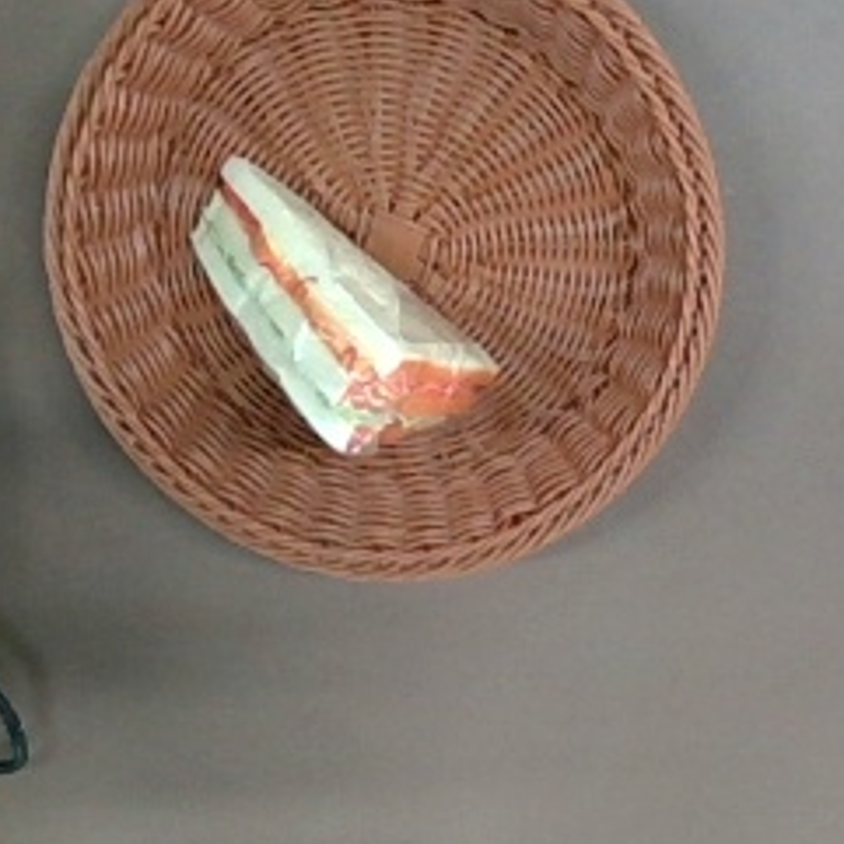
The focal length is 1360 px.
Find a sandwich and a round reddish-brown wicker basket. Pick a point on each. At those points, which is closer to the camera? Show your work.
Sandwich: at (334, 309), depth ≈ 53.9 cm
Round reddish-brown wicker basket: at (541, 54), depth ≈ 60.1 cm
Depths: 53.9 < 60.1
Closer: sandwich
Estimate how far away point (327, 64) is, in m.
0.605
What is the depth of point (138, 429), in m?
0.605
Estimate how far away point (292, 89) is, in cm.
60.7
